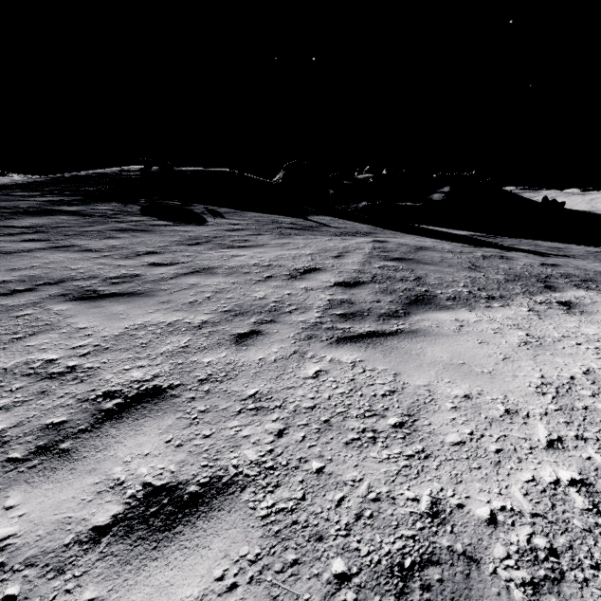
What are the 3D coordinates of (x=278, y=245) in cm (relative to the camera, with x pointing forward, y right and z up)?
(847, -62, 155)

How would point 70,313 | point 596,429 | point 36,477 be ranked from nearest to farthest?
point 36,477 < point 596,429 < point 70,313

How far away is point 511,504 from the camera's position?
1.45 m

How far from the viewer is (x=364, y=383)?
247 centimetres

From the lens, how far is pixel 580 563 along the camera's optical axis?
1204mm

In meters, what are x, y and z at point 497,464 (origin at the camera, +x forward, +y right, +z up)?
(1.67, 1.09, -0.90)

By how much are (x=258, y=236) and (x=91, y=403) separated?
8.14 m

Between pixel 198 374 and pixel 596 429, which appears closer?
pixel 596 429

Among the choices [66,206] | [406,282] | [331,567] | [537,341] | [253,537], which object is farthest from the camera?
[66,206]

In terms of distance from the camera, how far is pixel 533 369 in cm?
251

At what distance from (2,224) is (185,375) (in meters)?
10.7

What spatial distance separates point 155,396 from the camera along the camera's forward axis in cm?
242

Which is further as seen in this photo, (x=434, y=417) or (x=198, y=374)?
(x=198, y=374)

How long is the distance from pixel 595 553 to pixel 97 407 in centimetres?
297

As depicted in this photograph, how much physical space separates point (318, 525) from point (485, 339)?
8.54 feet

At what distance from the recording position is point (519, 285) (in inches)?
225

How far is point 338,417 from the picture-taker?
210cm

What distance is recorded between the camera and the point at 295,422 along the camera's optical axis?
6.85 ft

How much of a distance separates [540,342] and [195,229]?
385 inches

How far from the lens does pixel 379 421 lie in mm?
2042

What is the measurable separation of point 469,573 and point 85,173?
25.7 metres

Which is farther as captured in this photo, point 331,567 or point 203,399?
point 203,399

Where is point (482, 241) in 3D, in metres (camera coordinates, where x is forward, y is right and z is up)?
(14.55, 8.77, 2.85)
